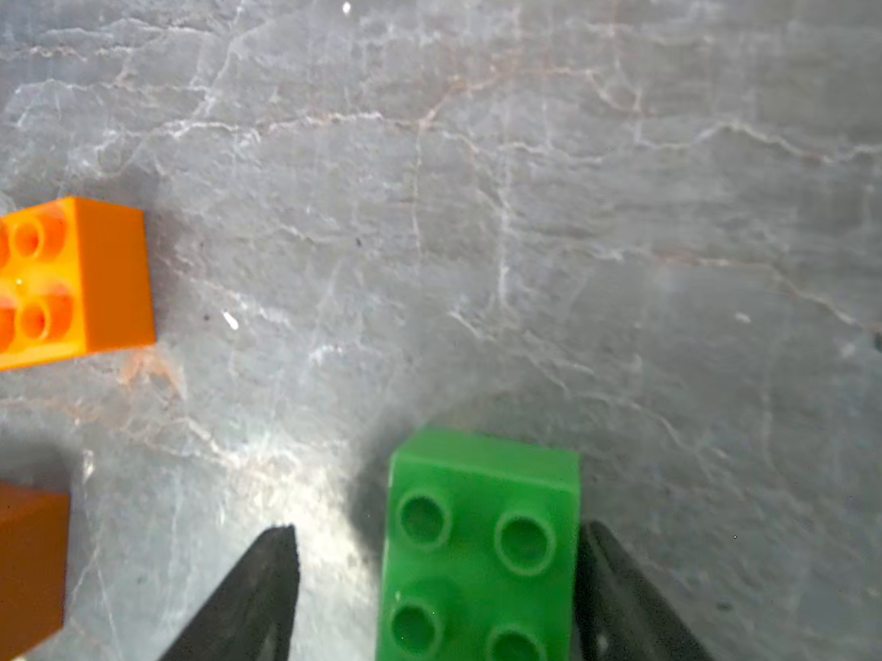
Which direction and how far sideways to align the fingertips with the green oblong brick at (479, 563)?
Right 0.007 metres

